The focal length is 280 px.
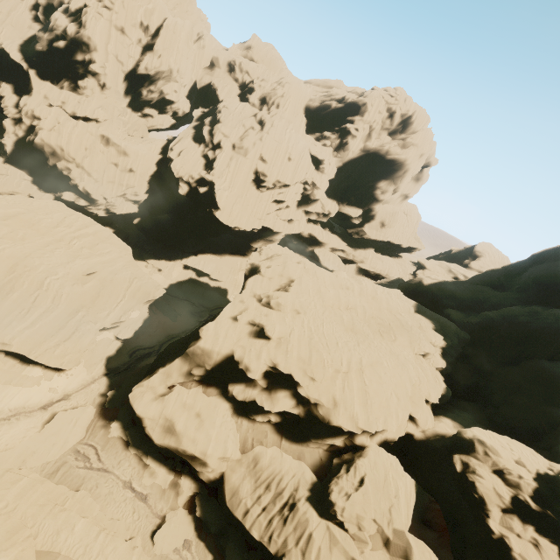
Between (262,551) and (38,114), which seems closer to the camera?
(262,551)

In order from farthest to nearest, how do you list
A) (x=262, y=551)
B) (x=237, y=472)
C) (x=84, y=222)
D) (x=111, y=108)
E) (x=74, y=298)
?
(x=111, y=108) > (x=84, y=222) > (x=74, y=298) > (x=237, y=472) > (x=262, y=551)

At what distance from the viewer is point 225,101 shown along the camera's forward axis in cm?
6109

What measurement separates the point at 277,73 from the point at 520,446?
8471 centimetres

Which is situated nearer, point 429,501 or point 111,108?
point 429,501

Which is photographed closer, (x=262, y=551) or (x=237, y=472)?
(x=262, y=551)

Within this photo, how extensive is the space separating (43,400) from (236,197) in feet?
137

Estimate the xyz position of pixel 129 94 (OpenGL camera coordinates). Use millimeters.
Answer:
(-29075, 36025, -54250)

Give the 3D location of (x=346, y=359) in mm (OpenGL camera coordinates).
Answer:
(6134, -7353, -26000)

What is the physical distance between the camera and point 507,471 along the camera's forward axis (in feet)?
63.2

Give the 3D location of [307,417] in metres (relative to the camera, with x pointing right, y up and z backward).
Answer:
(2.33, -11.64, -23.64)

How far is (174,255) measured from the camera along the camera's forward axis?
61.4 m

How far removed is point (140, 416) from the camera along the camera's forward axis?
81.9 ft

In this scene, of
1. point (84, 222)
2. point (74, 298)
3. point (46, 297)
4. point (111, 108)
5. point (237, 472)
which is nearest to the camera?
point (237, 472)

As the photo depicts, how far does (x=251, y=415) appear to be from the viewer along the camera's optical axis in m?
24.7

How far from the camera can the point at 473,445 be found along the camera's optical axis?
67.3 ft

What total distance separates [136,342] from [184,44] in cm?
5413

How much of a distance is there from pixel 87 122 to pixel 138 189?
42.4 feet

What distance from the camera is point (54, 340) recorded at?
2767cm

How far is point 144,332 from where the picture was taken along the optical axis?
41.7 metres

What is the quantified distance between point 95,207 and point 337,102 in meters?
57.5

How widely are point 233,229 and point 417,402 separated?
42329mm

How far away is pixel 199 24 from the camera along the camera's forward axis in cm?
6259
